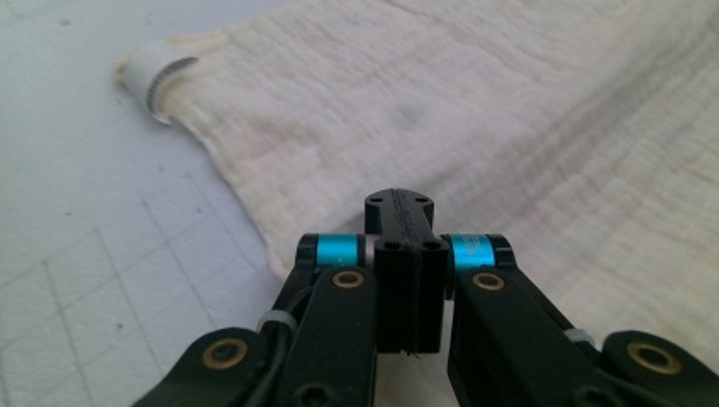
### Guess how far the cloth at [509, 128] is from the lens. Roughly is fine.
16 cm

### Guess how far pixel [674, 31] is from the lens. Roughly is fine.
19 cm

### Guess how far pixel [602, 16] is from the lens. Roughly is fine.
20 cm

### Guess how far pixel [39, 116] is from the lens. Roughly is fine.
18 cm

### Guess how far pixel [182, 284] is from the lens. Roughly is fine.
13 cm

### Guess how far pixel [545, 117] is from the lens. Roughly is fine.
16 cm

